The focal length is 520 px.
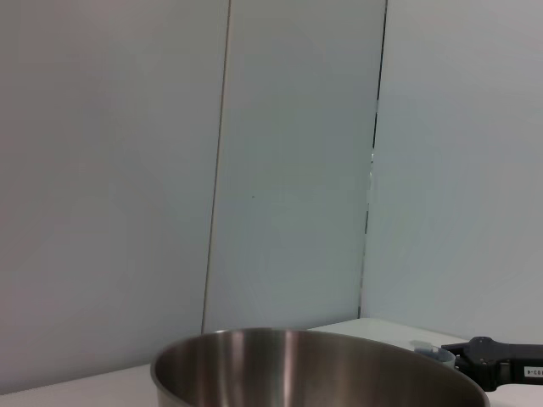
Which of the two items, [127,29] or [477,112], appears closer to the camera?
[127,29]

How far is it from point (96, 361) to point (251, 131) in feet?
1.137

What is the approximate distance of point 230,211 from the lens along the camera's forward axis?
0.692 metres

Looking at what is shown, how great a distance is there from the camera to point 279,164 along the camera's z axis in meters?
0.757

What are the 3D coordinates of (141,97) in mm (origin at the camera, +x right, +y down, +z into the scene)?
(-136, -118, 569)

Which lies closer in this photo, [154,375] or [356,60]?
[154,375]

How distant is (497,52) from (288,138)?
0.348 m

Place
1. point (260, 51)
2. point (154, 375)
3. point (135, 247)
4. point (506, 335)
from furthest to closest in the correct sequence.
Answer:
point (506, 335), point (260, 51), point (135, 247), point (154, 375)

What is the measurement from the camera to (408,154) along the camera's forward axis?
0.900 metres

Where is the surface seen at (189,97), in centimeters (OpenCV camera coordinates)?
(-9.1, -12.9, 61.8)

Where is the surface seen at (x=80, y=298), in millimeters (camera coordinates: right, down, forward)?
(-193, 97, 543)

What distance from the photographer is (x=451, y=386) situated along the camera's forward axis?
1.188 feet

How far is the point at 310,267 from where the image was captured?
842 millimetres

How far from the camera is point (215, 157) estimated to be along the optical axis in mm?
661

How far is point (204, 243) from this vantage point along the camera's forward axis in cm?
66.4

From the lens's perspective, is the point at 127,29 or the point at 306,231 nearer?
the point at 127,29

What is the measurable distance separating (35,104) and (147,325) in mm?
276

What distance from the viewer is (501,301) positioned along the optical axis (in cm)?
78.6

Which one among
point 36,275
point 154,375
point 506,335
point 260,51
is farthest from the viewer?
point 506,335

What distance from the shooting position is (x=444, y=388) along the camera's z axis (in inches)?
14.49

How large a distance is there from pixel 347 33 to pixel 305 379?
1.976 feet

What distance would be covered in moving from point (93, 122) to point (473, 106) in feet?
1.920

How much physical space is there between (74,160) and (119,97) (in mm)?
83
